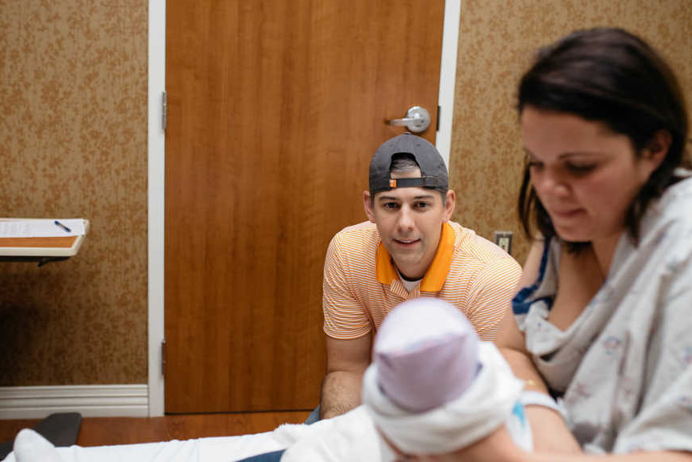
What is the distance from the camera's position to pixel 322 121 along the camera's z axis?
233cm

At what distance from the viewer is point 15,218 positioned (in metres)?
2.21

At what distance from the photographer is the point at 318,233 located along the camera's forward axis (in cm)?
239

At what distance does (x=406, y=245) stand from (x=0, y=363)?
1.66 m

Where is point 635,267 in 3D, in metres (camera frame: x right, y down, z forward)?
(0.36, 0.05, 0.76)

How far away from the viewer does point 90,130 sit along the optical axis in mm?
2211

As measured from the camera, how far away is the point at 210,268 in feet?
7.68

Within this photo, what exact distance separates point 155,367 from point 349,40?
1441 millimetres

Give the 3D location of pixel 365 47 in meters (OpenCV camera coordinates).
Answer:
(0.07, -0.68, 2.32)

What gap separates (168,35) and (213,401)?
1.38 m

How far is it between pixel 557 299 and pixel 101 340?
6.27 ft

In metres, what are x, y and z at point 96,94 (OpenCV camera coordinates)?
(-0.89, -0.48, 2.20)

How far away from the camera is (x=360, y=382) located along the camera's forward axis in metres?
1.68

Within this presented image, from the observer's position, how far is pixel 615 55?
2.32 ft

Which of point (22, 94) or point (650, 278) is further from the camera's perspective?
point (22, 94)

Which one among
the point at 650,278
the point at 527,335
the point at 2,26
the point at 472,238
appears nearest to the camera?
the point at 650,278

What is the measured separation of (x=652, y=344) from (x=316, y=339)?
180cm

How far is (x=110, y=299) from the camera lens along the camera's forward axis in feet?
7.64

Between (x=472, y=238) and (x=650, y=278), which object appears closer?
(x=650, y=278)

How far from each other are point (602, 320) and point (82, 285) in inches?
78.5

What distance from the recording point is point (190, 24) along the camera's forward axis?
7.21 feet

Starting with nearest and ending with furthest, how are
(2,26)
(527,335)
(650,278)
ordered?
(650,278) < (527,335) < (2,26)

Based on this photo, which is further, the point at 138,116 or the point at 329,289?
the point at 138,116
